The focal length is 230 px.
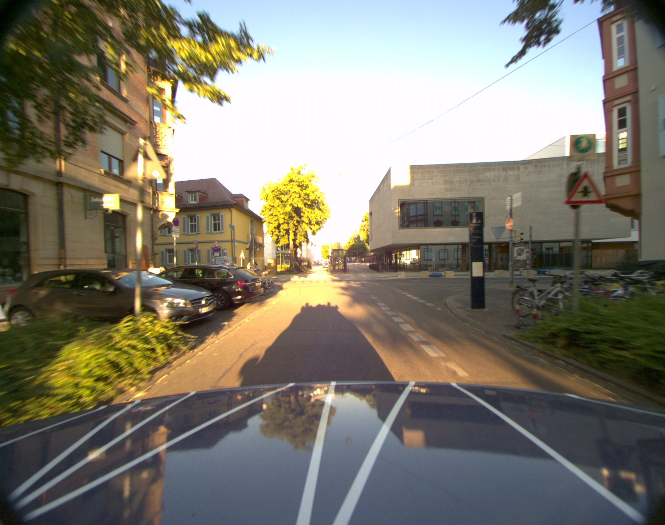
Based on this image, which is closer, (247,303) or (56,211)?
(247,303)

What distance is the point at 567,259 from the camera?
2935 centimetres

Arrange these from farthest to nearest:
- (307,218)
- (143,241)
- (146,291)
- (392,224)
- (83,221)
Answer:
(307,218), (392,224), (143,241), (83,221), (146,291)

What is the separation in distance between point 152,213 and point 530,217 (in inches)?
1159

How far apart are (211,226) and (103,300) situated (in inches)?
929

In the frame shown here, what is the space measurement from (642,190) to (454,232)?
14.4 m

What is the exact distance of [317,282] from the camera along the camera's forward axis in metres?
18.4

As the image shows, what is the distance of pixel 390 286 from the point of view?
48.3 ft

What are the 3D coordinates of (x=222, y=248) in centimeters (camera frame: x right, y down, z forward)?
(-1236, -183, 2588)

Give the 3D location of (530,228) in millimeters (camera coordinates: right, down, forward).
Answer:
(16275, -3015, 19268)

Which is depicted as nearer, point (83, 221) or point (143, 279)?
point (143, 279)

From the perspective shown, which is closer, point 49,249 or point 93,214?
point 49,249

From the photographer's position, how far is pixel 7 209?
336 inches

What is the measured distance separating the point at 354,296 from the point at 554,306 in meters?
7.04

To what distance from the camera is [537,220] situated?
21556 millimetres

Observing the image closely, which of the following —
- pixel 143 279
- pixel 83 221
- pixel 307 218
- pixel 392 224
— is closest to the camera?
pixel 143 279

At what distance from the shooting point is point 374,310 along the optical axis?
7810mm

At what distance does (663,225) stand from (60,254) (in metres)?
20.0

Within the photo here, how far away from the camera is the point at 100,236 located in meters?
9.60

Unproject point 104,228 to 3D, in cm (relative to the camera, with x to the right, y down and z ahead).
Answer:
(-977, -155, 993)

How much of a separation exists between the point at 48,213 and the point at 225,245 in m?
18.0

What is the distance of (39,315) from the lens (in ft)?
16.1

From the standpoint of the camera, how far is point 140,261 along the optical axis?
11364 mm
